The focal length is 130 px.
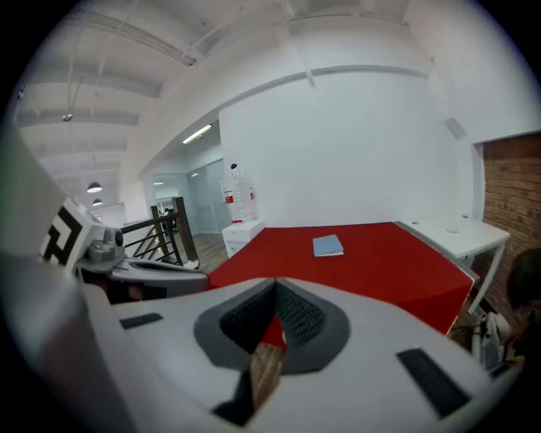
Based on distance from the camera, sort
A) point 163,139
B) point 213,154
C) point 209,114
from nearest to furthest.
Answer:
point 209,114 → point 163,139 → point 213,154

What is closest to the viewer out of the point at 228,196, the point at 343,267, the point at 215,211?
the point at 343,267

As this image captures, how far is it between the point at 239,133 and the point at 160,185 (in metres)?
4.241

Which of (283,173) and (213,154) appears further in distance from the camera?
(213,154)

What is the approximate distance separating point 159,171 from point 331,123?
16.303 ft

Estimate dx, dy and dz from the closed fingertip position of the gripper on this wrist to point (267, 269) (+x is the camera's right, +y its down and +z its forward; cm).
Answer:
(-2.0, 20.5, 47.8)

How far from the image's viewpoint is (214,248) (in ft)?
10.013

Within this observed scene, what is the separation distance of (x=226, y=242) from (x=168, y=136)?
2034 millimetres

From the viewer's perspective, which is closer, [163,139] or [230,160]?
[230,160]

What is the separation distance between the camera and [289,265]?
0.587 m

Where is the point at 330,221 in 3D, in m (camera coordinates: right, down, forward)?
(0.486, 0.048, 1.038)

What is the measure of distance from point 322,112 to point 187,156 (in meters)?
4.645

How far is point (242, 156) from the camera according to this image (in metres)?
1.200

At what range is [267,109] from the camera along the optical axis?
3.308 ft

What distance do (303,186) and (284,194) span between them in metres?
0.185

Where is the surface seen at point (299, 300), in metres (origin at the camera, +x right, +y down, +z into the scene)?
(0.016, 0.053, 0.070)

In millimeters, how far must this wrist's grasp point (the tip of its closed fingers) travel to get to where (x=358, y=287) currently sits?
450

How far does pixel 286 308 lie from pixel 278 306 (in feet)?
0.048

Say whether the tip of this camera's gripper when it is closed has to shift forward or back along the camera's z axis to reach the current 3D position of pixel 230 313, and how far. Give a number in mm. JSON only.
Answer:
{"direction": "back", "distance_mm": 52}

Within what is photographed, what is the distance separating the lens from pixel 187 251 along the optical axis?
79.40 inches

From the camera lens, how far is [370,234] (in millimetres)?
729

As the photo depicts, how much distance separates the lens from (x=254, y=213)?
1278 millimetres

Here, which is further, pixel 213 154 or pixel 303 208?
pixel 213 154

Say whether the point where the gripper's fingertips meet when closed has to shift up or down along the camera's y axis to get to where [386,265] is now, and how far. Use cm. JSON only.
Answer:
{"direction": "down", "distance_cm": 16.1}

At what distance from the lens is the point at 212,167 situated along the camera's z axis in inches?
142.69

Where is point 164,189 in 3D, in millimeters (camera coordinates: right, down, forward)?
(-3790, -896, 3628)

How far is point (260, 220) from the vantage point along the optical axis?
1264 millimetres
